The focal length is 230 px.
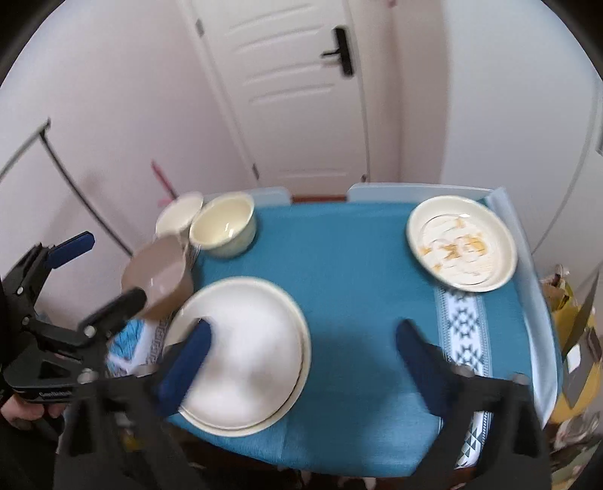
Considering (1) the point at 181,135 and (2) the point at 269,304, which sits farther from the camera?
(1) the point at 181,135

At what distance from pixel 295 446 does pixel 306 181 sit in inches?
58.43

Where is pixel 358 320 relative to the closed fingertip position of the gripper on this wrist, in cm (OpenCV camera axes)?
(6.8, 4.4, 14.8)

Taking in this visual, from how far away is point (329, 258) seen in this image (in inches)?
13.47

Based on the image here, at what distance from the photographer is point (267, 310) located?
292 millimetres

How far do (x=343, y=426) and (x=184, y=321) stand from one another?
25.2 centimetres

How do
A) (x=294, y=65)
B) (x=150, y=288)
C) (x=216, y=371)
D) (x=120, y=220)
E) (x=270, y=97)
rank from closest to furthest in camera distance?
(x=216, y=371) → (x=150, y=288) → (x=120, y=220) → (x=294, y=65) → (x=270, y=97)

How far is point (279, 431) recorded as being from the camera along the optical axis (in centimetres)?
21.1

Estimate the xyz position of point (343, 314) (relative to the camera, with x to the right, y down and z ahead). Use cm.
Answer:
(5.1, 7.4, 28.7)

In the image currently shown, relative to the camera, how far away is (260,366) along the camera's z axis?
26.5cm

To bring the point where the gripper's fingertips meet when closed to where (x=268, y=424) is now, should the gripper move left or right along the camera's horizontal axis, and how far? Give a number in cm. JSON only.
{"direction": "left", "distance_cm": 3.6}

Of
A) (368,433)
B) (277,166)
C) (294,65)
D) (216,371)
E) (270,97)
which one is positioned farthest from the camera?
(277,166)

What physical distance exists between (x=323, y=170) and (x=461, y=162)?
42.71 inches

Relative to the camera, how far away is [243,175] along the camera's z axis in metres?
1.45

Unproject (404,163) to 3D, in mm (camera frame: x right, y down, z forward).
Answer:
(508, -465, 1012)

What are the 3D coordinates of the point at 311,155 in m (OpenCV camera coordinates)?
(0.052, -0.613, 1.309)

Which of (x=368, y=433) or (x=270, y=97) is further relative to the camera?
(x=270, y=97)

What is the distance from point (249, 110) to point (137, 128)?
674 mm

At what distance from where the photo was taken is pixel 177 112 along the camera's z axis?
0.82 meters

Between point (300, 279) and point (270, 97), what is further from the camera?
point (270, 97)

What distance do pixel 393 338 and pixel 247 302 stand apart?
0.646 feet

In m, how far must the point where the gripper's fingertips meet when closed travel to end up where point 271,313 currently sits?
0.17

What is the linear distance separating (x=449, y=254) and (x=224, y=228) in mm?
387

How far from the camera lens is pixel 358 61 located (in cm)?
77.0

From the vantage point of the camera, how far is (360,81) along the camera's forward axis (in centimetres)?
86.0

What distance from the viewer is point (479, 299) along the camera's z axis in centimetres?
24.6

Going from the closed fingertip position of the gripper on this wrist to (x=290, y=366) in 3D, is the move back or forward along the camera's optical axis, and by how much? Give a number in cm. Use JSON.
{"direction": "forward", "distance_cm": 11.1}
